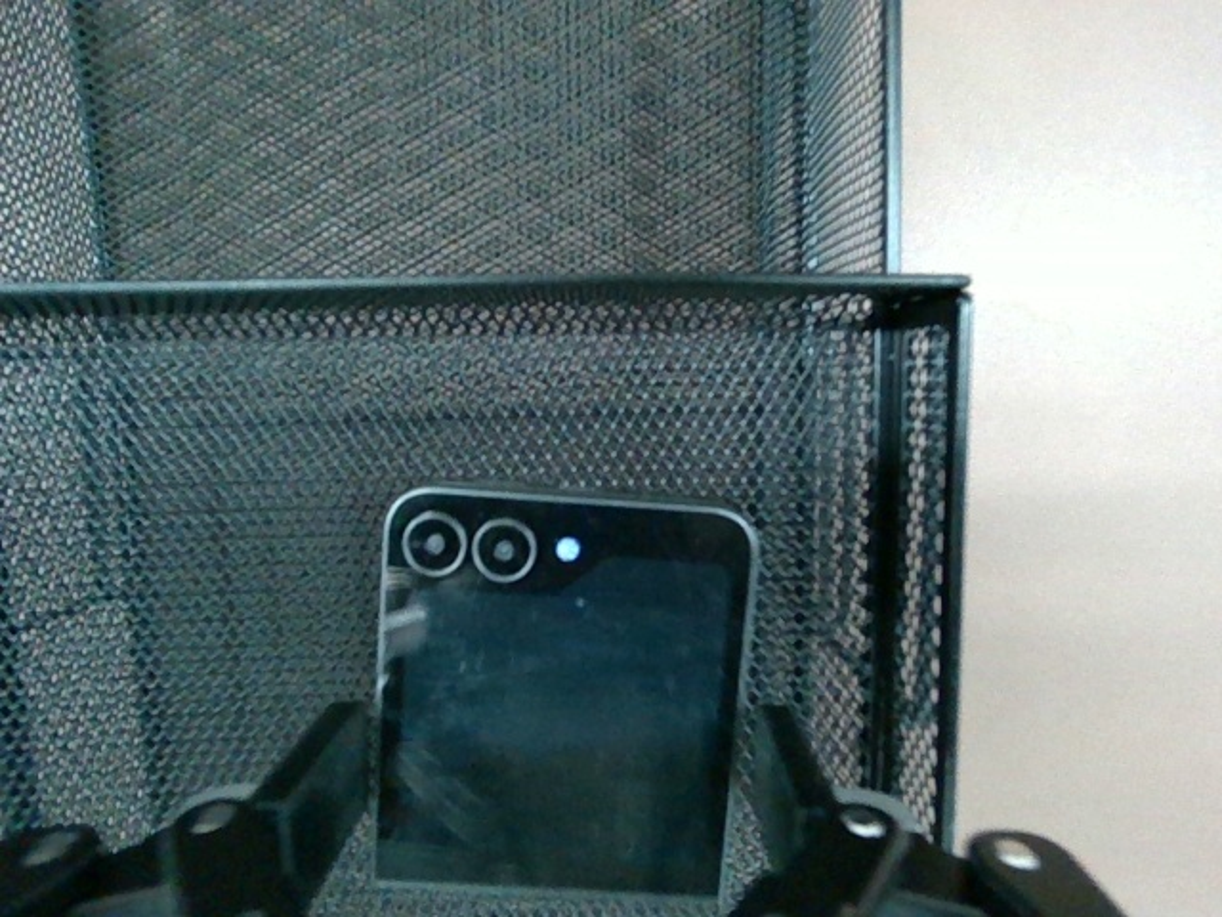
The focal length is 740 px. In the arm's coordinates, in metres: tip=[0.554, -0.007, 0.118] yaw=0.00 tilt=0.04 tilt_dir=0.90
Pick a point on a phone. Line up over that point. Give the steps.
Phone: pixel (562, 635)
Going straight down, the gripper lands at: (567, 730)
Offset right in the picture ≈ 0.000 m
Offset up in the picture ≈ 0.025 m
Picture right, in the arm's axes = (cos(yaw), sin(yaw)) = (cos(0.00), sin(0.00)) = (1.000, 0.000)
Picture up, in the arm's axes = (-sin(yaw), cos(yaw)) = (0.000, 1.000)
Move = offset right · picture right + offset up · picture up = 0.000 · (1.000, 0.000) + 0.025 · (0.000, 1.000) = (0.000, 0.025) m
New position = tip + move = (0.554, -0.007) + (0.000, 0.025) = (0.554, 0.018) m
Length of the move = √(0.000² + 0.025²) = 0.025 m
Lined up before moving (within 0.02 m)? 0.025 ≥ 0.02, so no
